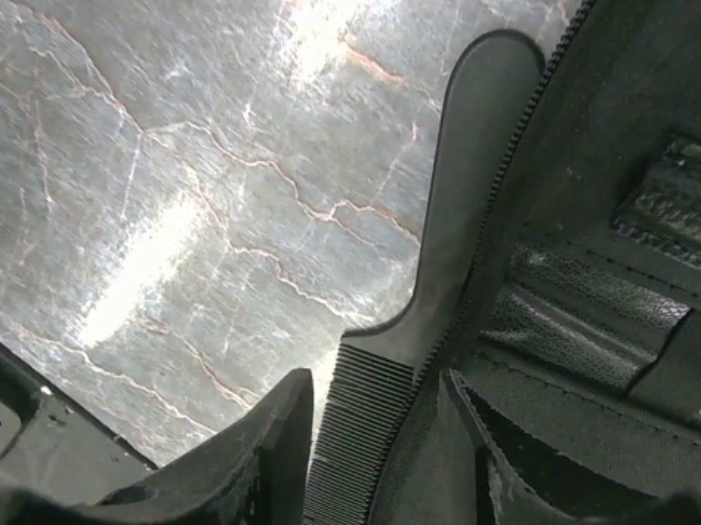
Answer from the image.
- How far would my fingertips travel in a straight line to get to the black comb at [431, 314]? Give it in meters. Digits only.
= 0.027
